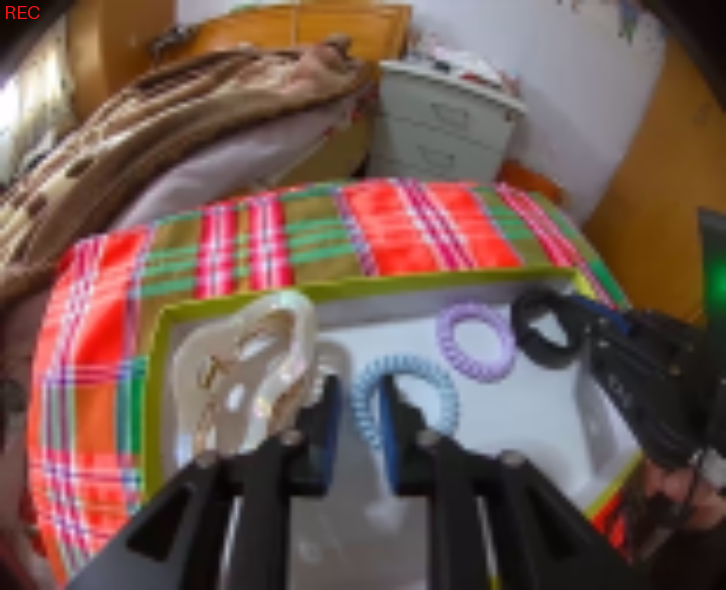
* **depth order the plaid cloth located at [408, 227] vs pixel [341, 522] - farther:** The plaid cloth located at [408, 227]
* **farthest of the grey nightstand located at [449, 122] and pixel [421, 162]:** Pixel [421, 162]
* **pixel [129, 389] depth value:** 4 inches
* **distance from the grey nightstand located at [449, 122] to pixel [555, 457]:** 30 inches
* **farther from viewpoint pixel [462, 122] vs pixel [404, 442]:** Pixel [462, 122]
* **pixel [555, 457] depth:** 5 inches
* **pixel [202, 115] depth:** 12 inches
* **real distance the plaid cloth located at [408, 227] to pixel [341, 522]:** 8 inches
